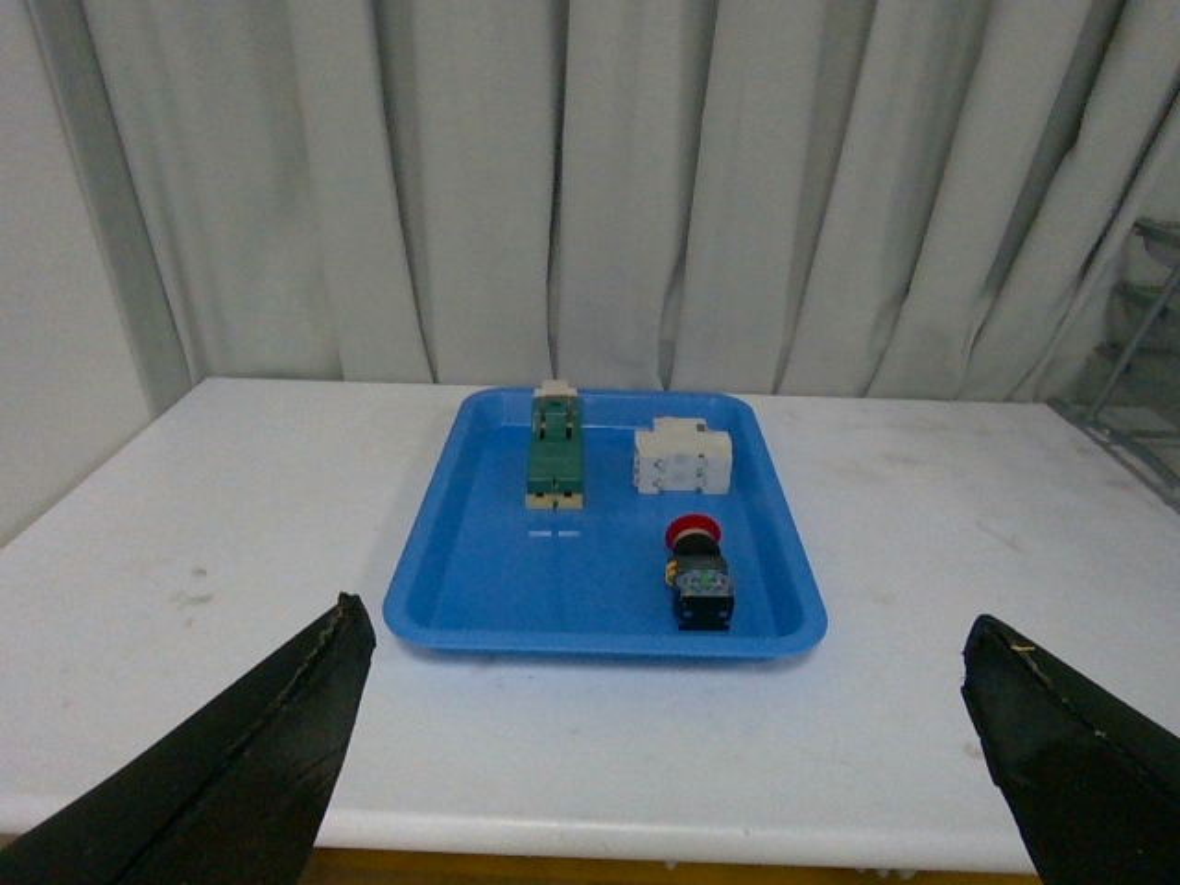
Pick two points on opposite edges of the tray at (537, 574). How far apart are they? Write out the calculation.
Physical span ≈ 26.0 cm
Edges: (417, 518), (795, 526)
Apparent span = √((795 - 417)² + (526 - 518)²) = 378 px
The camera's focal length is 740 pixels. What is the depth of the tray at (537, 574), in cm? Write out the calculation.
Distance = focal length · physical span / apparent span = 740 · 26.0 / 378 = 50.9 cm
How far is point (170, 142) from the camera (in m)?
0.633
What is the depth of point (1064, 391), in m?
0.744
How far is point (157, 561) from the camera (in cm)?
51.4
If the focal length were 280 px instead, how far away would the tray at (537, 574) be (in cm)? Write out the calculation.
Distance = focal length · physical span / apparent span = 280 · 26.0 / 378 = 19.3 cm
